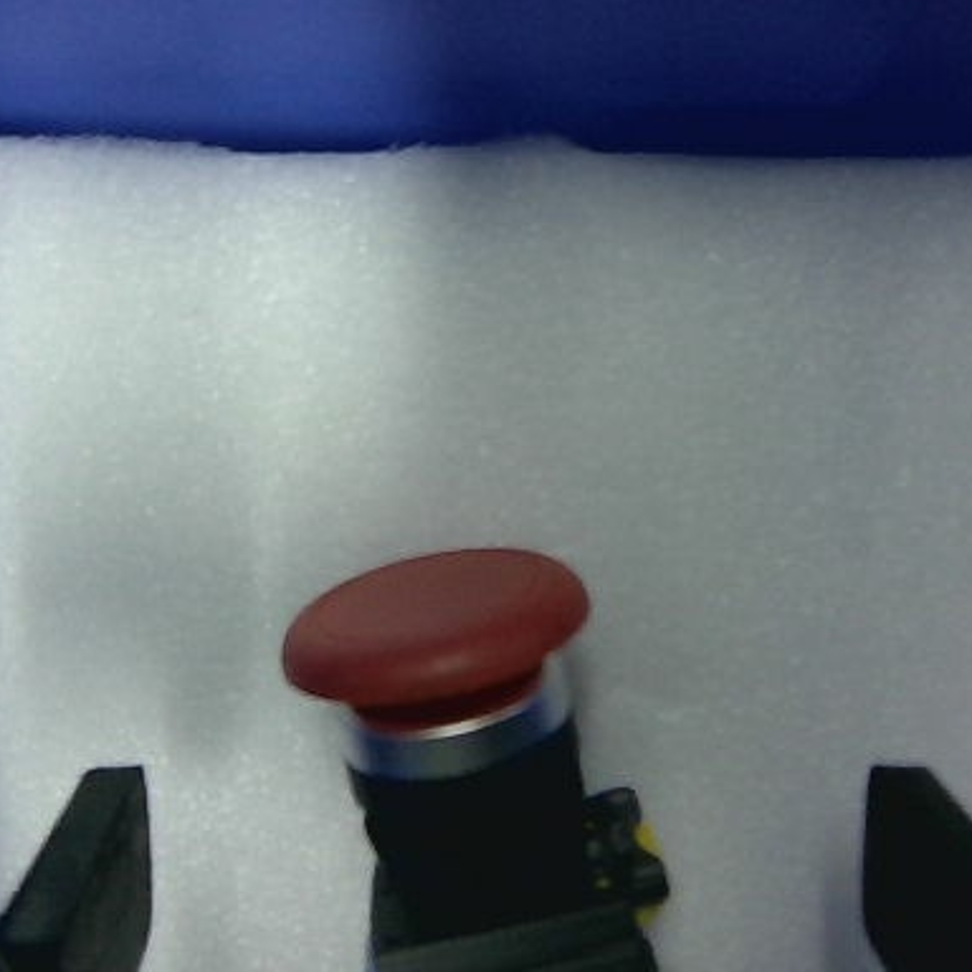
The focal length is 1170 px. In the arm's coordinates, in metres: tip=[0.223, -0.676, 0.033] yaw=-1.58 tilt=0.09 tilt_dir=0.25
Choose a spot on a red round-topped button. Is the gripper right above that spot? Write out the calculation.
Red round-topped button: at (446, 636)
Going straight down, the gripper lands at: (518, 790)
Offset right in the picture ≈ -0.009 m
Offset up in the picture ≈ 0.025 m
Picture right, in the arm's axes = (cos(yaw), sin(yaw)) = (cos(-1.58), sin(-1.58)) = (-0.009, -1.000)
Picture up, in the arm's axes = (-sin(yaw), cos(yaw)) = (1.000, -0.009)
Move = offset right · picture right + offset up · picture up = -0.009 · (-0.009, -1.000) + 0.025 · (1.000, -0.009) = (0.025, 0.009) m
Target = tip + move = (0.223, -0.676) + (0.025, 0.009) = (0.248, -0.667) m
Length of the move = √(0.025² + 0.009²) = 0.027 m
Lined up (within 0.02 m)? 0.027 ≥ 0.02, so no
